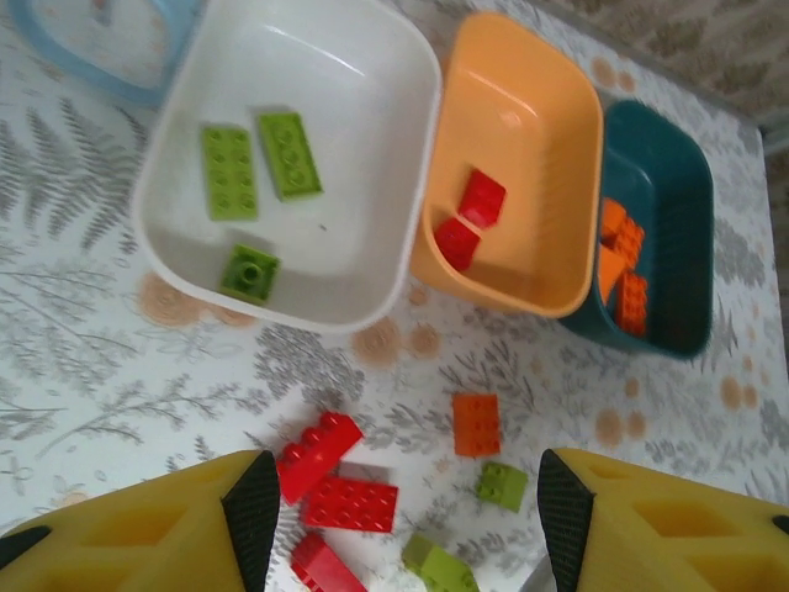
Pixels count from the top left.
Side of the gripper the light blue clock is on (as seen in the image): left
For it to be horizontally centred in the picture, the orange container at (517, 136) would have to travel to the left.
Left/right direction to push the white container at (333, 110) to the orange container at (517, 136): right.
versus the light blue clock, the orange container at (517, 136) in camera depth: farther
